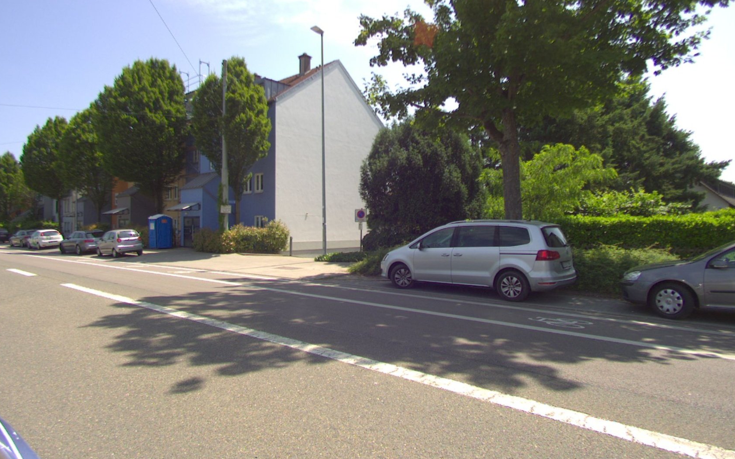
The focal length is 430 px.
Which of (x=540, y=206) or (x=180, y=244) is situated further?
(x=180, y=244)

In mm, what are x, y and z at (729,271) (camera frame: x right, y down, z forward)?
(5762, 648, 7190)

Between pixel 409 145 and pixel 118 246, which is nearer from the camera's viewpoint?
pixel 409 145

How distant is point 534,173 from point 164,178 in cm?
2592

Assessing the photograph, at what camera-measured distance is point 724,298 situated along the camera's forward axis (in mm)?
7245

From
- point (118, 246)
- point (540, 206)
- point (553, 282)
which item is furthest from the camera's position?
point (118, 246)

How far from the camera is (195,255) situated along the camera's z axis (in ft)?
77.8

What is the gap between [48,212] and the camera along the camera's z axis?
5363cm

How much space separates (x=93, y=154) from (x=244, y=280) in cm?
3193

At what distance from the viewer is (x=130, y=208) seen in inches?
1365

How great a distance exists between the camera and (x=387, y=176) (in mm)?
17833

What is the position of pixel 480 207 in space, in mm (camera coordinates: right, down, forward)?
(4870, -927, 18966)

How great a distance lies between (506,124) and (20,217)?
6248cm

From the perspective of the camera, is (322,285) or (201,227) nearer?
(322,285)

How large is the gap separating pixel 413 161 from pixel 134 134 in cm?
2064

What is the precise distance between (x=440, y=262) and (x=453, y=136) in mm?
9604

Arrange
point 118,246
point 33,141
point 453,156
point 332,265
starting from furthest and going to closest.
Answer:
point 33,141 → point 118,246 → point 453,156 → point 332,265

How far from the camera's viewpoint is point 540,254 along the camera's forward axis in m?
9.00

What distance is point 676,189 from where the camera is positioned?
36.6 meters

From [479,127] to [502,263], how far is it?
23.1ft

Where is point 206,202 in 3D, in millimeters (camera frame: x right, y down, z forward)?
(-10483, -1725, 27789)

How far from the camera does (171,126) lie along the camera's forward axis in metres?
29.9

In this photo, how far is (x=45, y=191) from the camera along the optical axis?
43075mm
